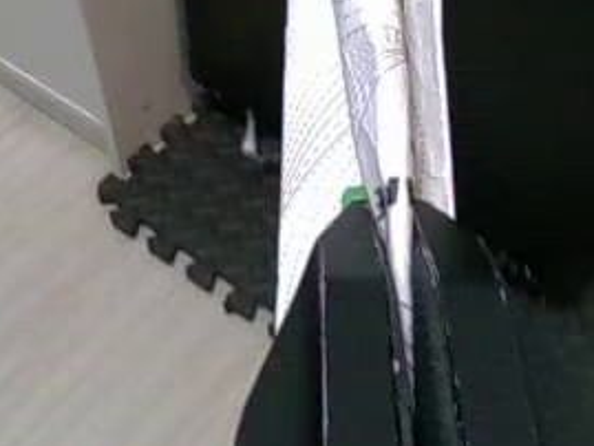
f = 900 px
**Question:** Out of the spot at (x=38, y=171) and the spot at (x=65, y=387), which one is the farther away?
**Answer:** spot at (x=38, y=171)

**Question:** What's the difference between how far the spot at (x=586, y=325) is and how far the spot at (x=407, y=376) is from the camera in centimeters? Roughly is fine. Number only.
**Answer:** 85

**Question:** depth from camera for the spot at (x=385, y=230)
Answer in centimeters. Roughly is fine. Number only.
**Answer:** 10

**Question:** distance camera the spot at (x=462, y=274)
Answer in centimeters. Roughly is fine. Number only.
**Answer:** 9

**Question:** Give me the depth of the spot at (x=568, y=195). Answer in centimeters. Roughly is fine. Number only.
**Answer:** 82

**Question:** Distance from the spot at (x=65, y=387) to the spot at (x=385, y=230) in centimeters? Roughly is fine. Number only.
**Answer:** 87

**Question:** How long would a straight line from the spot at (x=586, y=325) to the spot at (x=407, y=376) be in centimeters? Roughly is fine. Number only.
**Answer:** 90

